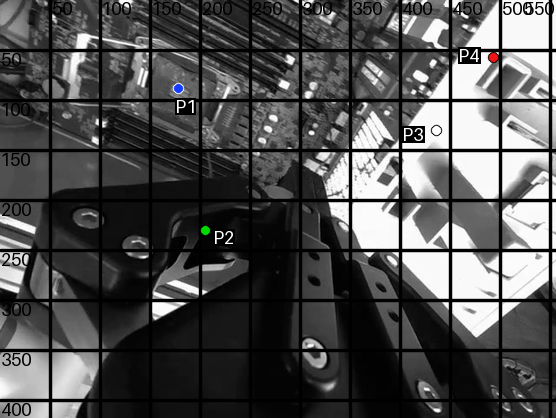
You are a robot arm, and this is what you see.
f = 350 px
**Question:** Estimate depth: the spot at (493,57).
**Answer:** 0.173 m.

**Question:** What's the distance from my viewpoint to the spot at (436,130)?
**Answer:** 0.193 m.

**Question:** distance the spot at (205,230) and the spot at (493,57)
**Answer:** 0.170 m.

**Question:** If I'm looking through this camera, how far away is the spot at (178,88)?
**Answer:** 0.332 m.

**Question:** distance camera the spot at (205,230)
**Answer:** 0.107 m.

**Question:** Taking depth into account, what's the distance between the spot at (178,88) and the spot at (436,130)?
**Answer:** 0.242 m.

